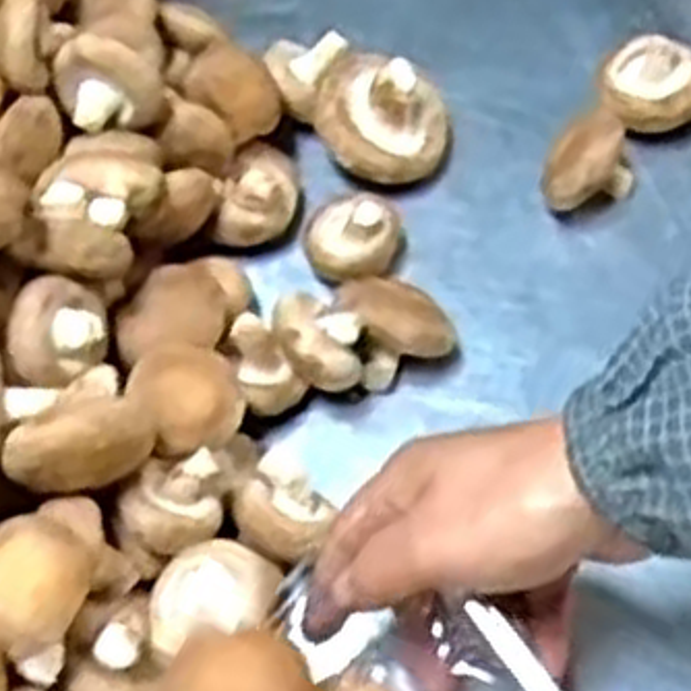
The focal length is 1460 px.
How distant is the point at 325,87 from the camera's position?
2.246ft

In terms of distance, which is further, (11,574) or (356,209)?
(356,209)

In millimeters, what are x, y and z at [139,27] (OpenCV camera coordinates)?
(-94, -145, 658)

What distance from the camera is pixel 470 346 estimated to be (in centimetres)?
64.8

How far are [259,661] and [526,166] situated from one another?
0.976ft

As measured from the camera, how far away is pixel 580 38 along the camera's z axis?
2.382ft

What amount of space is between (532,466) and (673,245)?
0.802 ft

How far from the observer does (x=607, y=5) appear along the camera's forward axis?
737 millimetres

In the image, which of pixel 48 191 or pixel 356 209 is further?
pixel 356 209

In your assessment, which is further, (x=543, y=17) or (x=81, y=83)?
(x=543, y=17)

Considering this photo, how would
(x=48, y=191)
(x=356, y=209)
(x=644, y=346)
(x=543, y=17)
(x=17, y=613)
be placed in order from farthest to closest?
(x=543, y=17) → (x=356, y=209) → (x=48, y=191) → (x=17, y=613) → (x=644, y=346)

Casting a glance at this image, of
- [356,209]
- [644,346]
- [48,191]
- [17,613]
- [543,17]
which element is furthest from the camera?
[543,17]

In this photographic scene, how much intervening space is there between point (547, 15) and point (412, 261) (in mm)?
166

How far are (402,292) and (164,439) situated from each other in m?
0.127

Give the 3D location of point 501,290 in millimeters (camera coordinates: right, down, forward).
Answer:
(71, -25, 661)

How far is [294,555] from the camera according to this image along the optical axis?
0.579 metres

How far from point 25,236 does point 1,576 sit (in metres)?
0.135

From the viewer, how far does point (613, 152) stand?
64.9 centimetres

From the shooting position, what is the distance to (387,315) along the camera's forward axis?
62.0 cm

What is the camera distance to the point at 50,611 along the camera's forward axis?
0.512m

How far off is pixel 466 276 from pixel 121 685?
24.1 centimetres

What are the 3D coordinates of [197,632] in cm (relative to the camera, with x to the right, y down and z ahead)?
(-5.1, 9.9, 51.6)

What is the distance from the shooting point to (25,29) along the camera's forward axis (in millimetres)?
607
